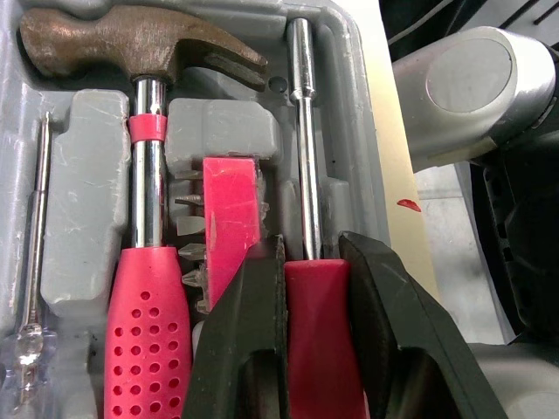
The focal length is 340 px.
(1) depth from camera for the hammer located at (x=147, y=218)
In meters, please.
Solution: Close to 0.097 meters.
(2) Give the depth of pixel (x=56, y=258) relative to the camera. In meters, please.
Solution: Depth: 0.091 meters.
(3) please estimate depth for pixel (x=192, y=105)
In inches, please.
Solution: Pixel (x=192, y=105) sits about 4.3 inches away.
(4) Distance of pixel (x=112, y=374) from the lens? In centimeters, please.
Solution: 8.6 centimeters.
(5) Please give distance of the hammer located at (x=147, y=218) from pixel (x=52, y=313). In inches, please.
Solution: About 1.4 inches, straight-line.
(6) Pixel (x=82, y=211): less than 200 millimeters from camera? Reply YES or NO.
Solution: YES
